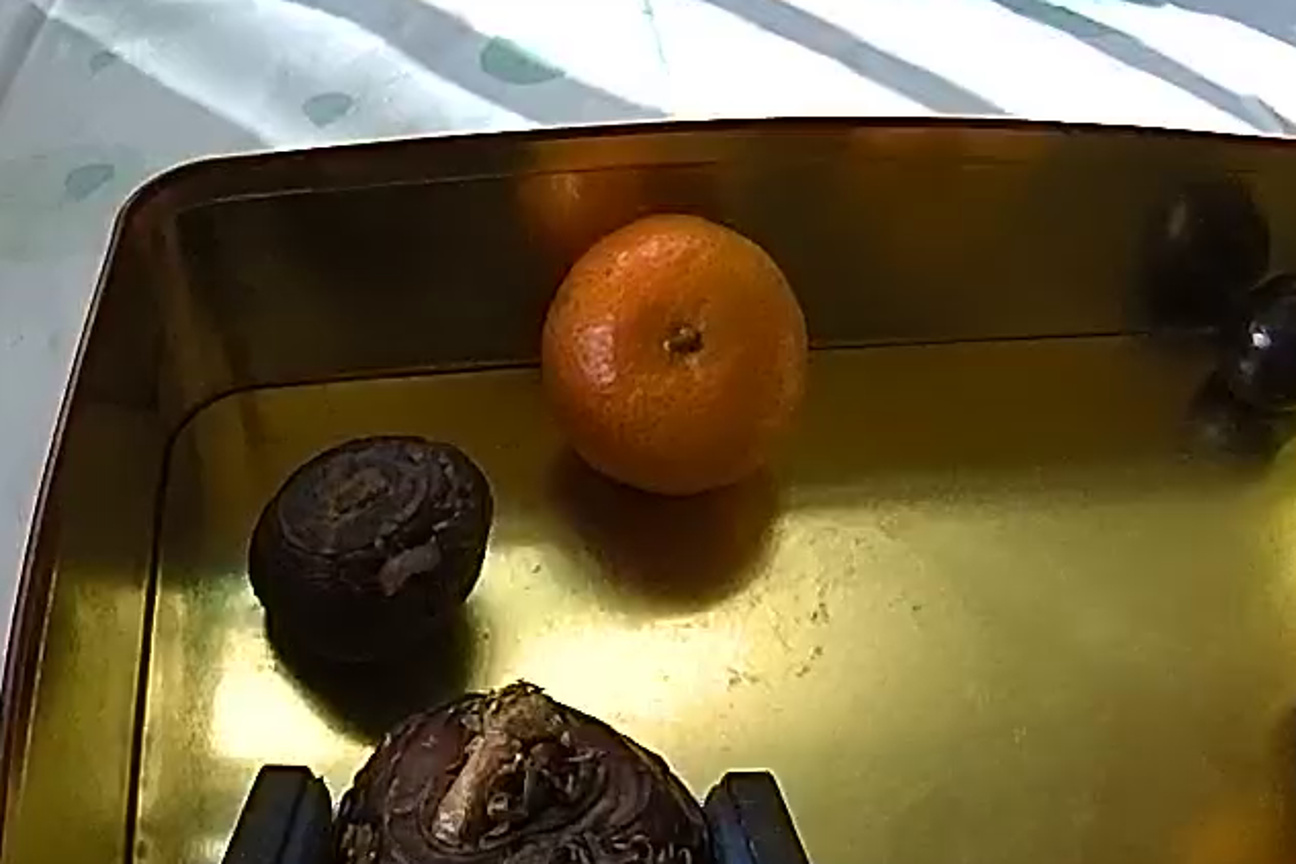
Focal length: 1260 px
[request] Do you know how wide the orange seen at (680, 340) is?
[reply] 4.0 cm
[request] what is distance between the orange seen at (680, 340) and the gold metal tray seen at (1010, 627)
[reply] 6.8 cm
